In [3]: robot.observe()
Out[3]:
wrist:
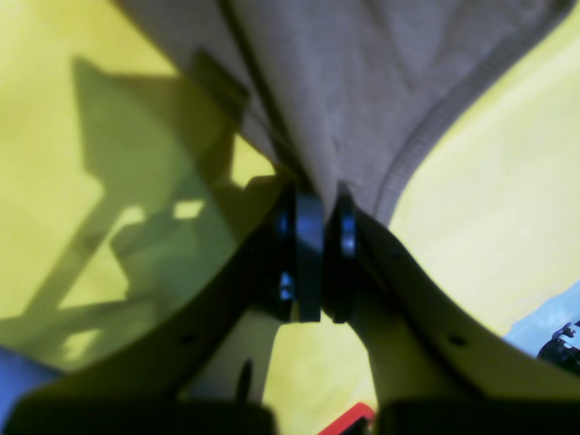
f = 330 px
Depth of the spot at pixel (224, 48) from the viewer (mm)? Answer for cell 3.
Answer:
Roughly 91 mm
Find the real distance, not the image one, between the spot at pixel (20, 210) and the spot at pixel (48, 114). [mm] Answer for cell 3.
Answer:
Roughly 31 mm
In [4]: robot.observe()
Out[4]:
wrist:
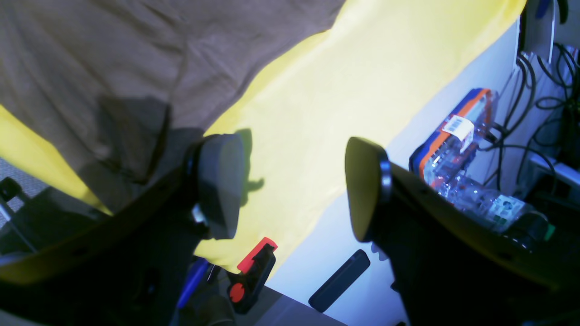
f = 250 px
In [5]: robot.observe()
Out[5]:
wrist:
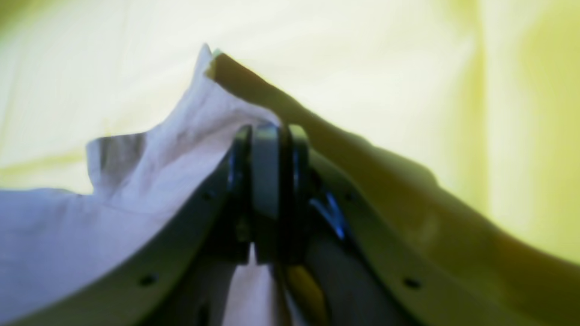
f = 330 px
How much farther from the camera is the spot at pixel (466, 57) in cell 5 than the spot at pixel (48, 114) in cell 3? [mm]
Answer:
40 mm
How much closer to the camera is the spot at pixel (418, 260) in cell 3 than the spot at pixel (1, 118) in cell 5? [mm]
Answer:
203 mm
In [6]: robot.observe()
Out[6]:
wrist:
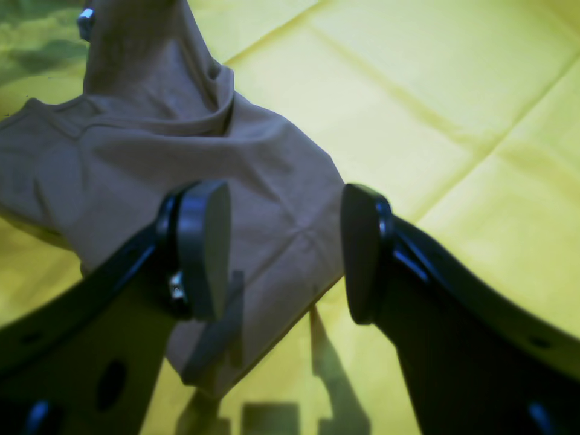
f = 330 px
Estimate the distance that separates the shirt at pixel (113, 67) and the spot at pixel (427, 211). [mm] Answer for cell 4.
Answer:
Roughly 200 mm
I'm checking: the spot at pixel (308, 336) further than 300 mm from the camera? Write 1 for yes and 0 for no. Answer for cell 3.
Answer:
0
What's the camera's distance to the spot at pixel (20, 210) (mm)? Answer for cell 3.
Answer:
Roughly 103 mm
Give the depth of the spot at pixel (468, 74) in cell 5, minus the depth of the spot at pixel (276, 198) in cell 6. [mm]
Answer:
-82 mm
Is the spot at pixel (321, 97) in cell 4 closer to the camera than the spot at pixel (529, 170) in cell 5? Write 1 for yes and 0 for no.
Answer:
0
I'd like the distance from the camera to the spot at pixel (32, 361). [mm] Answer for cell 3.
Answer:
Roughly 132 mm
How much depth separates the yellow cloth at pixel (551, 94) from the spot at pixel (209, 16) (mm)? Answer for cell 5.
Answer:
Roughly 97 mm
